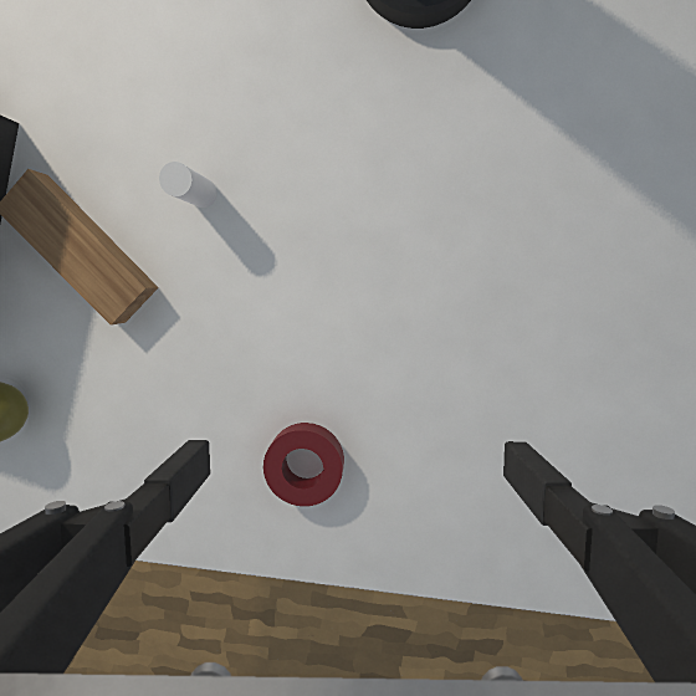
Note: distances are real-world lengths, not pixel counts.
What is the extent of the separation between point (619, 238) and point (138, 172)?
0.35 m

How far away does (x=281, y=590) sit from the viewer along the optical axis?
1.38 meters

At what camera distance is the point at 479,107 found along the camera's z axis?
1.053 feet

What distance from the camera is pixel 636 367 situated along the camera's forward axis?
340 millimetres

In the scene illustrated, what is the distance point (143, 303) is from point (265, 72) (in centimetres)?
19.2

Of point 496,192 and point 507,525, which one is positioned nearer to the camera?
point 496,192

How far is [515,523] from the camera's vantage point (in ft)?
1.19

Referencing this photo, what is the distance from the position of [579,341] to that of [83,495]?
415mm

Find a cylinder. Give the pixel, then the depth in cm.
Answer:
(187, 184), 29.5 cm

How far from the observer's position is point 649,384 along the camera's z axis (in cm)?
34.1

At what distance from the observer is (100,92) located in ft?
1.10

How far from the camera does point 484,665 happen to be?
1.37 metres

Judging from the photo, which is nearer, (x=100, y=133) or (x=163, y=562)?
(x=100, y=133)

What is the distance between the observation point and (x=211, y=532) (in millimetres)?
381

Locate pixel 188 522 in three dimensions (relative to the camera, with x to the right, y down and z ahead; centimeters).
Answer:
(-13.3, 14.5, 38.1)

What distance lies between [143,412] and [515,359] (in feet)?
0.96

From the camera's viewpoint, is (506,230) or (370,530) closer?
(506,230)

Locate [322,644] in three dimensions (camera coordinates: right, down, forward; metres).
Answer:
(-0.077, 0.900, 1.395)

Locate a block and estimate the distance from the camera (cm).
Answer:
(76,247), 33.3 cm
